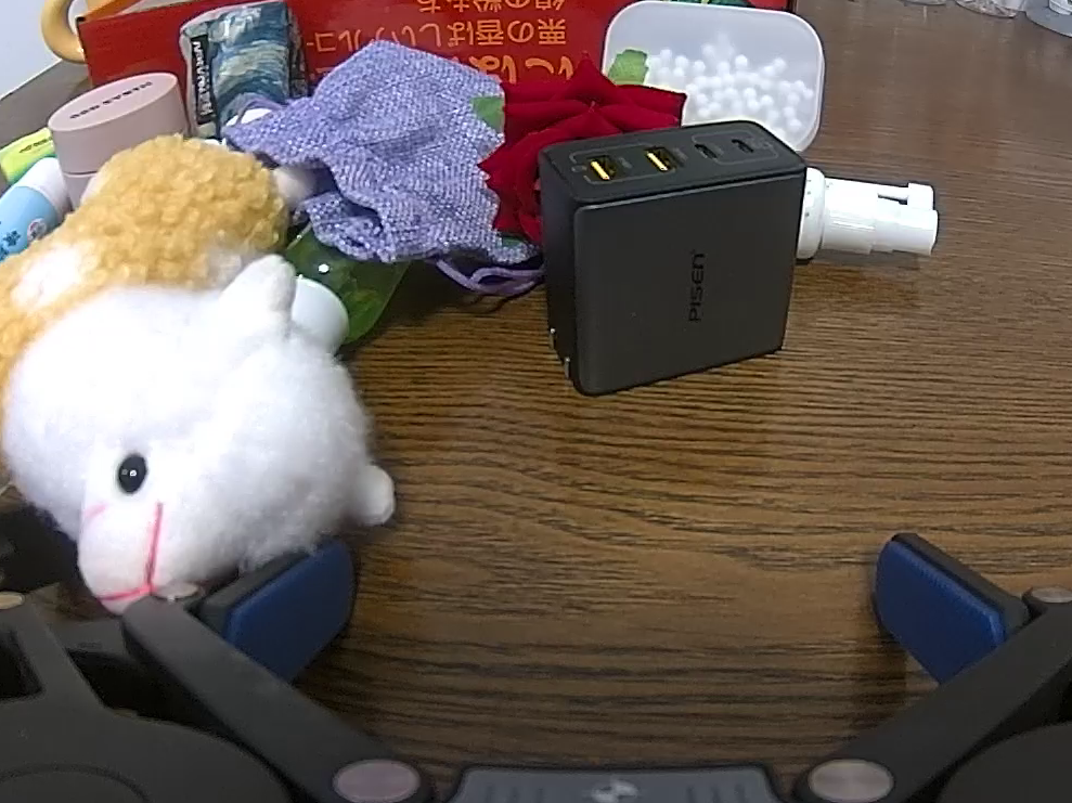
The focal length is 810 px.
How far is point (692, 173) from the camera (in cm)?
17.3
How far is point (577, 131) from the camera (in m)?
0.20
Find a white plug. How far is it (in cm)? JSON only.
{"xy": [867, 219], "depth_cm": 23.5}
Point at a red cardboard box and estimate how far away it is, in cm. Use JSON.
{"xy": [444, 8], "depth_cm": 29.1}
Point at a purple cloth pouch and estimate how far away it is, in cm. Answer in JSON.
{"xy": [390, 159], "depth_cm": 21.0}
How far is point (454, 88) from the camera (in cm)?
24.8
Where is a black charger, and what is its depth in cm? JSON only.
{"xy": [672, 257], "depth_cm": 17.8}
